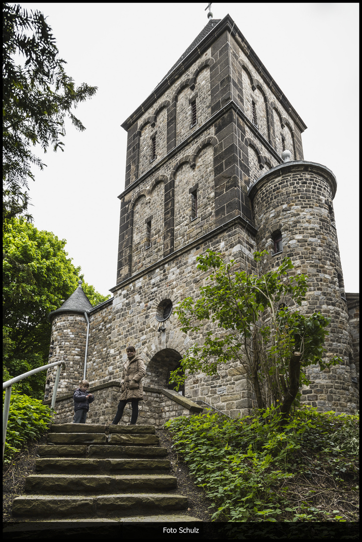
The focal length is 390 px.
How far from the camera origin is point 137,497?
14.1 feet

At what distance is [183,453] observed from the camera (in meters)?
5.80

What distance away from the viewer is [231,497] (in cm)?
443

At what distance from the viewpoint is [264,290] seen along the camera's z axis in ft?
21.9

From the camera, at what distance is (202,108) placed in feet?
49.2

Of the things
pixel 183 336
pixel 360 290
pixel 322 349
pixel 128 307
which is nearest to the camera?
pixel 360 290

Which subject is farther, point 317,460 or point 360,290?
point 317,460

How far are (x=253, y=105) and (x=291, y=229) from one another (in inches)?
280

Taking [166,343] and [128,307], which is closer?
[166,343]

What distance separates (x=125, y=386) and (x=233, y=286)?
285 centimetres

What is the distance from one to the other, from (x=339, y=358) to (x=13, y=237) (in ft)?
62.1

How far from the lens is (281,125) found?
59.6ft

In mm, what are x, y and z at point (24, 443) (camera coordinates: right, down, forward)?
(-2091, 2312, 5184)

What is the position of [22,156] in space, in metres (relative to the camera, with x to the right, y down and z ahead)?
(-2.20, -1.59, 5.39)

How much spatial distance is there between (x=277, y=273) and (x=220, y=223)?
18.3ft

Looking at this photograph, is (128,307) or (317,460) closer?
(317,460)

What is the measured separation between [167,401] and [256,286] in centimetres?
392

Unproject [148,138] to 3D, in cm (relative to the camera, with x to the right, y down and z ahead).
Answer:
(-149, -612, 1786)

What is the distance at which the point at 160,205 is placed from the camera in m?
15.2

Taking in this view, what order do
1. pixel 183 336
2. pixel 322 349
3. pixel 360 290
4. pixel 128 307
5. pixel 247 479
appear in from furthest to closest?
pixel 128 307, pixel 183 336, pixel 322 349, pixel 247 479, pixel 360 290

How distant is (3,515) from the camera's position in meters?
3.67

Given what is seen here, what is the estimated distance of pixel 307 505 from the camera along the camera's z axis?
4.21 meters

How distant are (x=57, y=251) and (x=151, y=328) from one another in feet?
39.7
